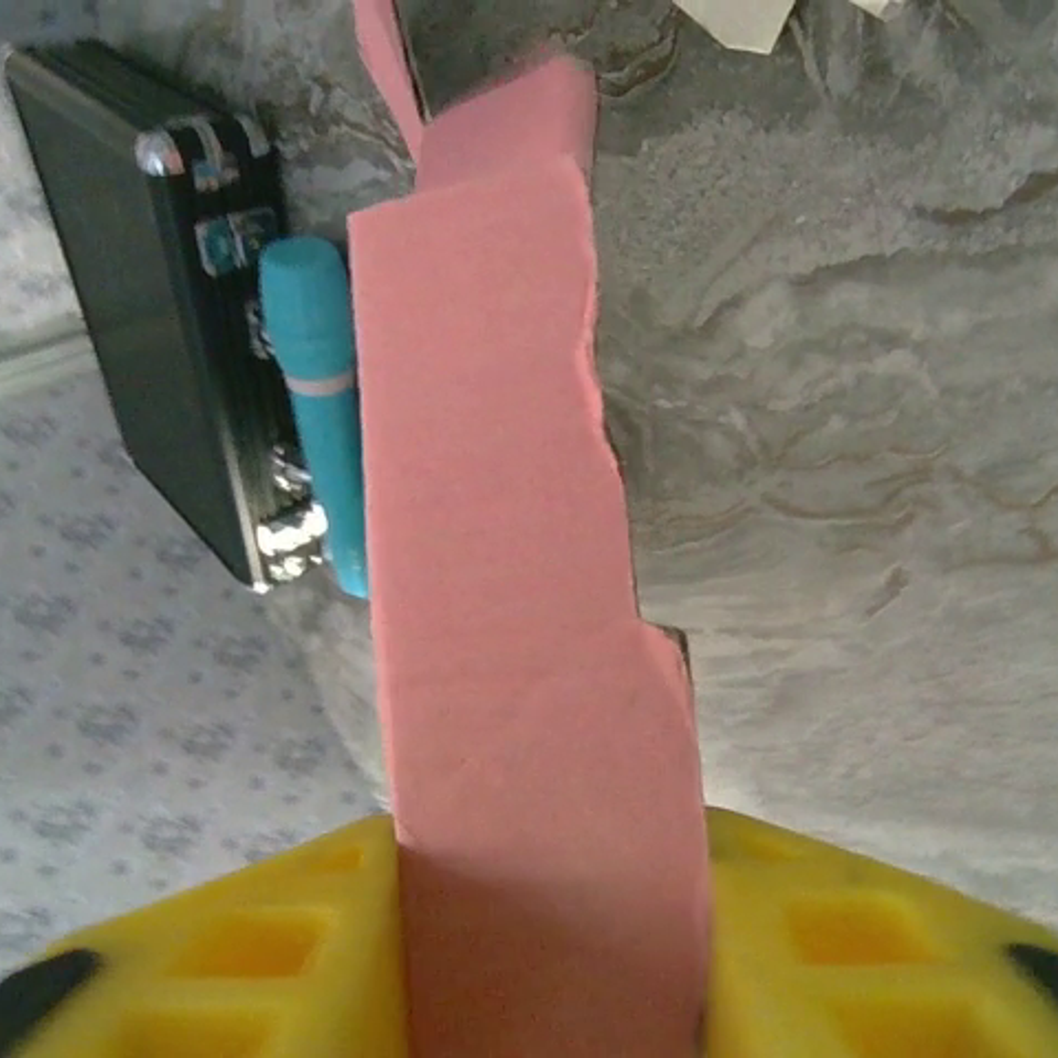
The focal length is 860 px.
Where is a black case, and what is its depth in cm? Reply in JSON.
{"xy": [159, 181], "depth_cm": 39.7}
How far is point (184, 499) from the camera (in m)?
0.60
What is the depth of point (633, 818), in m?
0.07
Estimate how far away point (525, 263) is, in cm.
8.0
